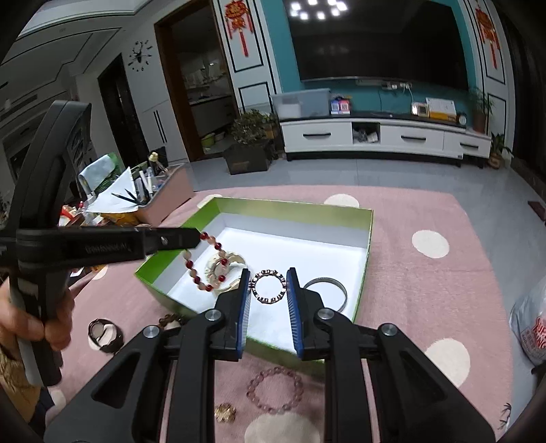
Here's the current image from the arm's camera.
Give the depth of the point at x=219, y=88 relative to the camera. Close to 3.44 m.
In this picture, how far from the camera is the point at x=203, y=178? The camera is 2.01 m from the point at x=203, y=178.
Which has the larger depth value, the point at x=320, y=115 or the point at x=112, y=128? The point at x=112, y=128 is further.
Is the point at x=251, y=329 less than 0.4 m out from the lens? Yes.
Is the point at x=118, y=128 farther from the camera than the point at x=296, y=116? Yes.
